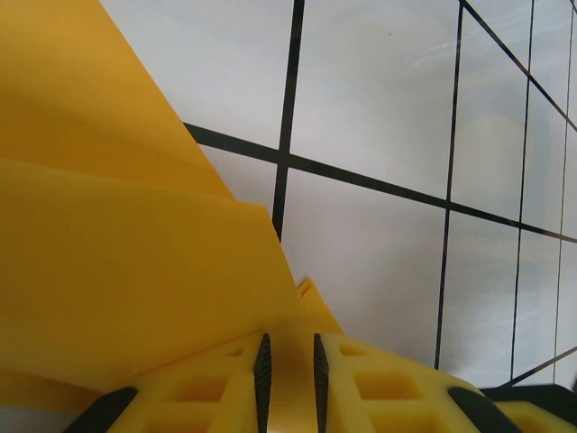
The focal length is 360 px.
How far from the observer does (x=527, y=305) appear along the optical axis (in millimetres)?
241

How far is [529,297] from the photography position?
0.800 ft

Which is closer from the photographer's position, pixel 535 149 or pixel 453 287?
pixel 453 287

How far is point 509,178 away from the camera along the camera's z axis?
0.709 feet

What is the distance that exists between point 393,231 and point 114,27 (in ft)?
0.360

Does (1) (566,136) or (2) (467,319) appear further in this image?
(1) (566,136)

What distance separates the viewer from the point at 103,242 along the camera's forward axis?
2.53 inches

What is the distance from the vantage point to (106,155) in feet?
0.223

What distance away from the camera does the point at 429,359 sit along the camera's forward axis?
0.157 metres

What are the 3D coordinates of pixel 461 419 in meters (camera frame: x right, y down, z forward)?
(0.027, 0.031, 0.055)

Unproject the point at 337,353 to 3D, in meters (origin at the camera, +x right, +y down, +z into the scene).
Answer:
(0.011, 0.029, 0.077)

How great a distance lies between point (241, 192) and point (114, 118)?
0.114 ft

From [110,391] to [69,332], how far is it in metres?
0.013

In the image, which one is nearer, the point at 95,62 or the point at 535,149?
the point at 95,62

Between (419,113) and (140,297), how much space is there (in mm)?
129

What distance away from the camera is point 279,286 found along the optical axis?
9.2 centimetres

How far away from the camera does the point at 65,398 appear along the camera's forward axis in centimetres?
6.5

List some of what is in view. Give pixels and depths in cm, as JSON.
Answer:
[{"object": "orange-yellow paper", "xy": [118, 271], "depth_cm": 6.6}]
